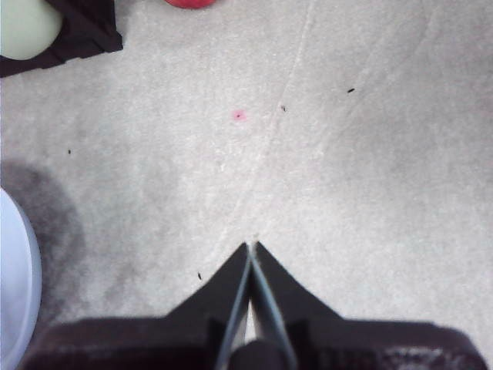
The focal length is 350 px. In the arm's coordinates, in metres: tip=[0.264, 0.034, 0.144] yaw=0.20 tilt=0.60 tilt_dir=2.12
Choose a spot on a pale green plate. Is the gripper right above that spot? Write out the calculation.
Pale green plate: pixel (27, 26)
Where the gripper would land: (291, 251)
Error right in the picture ≈ -0.173 m
Error up in the picture ≈ 0.152 m
Picture right, in the arm's axes = (cos(yaw), sin(yaw)) = (cos(0.20), sin(0.20)) = (0.980, 0.199)
Picture up, in the arm's axes = (-sin(yaw), cos(yaw)) = (-0.199, 0.980)
Move = error right × picture right + error up × picture up = -0.173 × (0.980, 0.199) + 0.152 × (-0.199, 0.980) = (-0.200, 0.115) m
Goal = tip + move = (0.264, 0.034) + (-0.200, 0.115) = (0.064, 0.149) m
Length of the move = √((-0.200)² + 0.115²) = 0.231 m
Lined up (within 0.02 m)? 0.231 ≥ 0.02, so no
